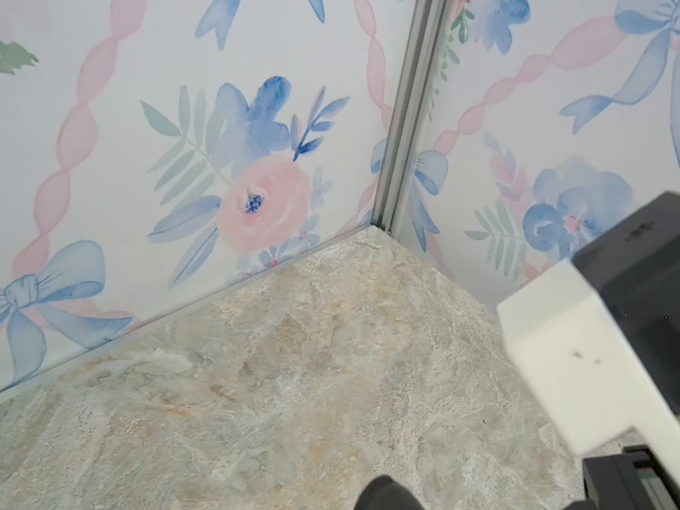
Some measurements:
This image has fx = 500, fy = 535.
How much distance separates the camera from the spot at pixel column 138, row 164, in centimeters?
approximately 51.4 cm
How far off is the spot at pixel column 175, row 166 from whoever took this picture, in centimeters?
approximately 54.3 cm
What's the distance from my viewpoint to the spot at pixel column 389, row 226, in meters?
approximately 0.857 m
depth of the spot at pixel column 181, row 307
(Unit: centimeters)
approximately 63.6 cm
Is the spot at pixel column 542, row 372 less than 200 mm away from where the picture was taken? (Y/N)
Y
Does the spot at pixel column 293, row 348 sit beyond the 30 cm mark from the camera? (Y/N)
Y
